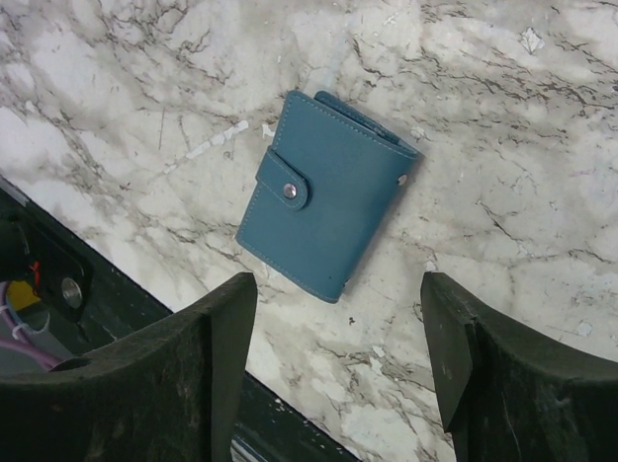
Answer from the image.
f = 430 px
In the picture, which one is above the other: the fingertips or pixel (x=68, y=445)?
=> The fingertips appear above pixel (x=68, y=445) in the picture.
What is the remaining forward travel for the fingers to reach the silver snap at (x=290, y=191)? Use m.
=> The silver snap at (x=290, y=191): 0.092 m.
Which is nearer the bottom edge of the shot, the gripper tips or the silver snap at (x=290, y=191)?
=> The gripper tips are closer to the bottom edge than the silver snap at (x=290, y=191).
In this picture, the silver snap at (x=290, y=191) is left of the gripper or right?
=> Left, judging by the image.
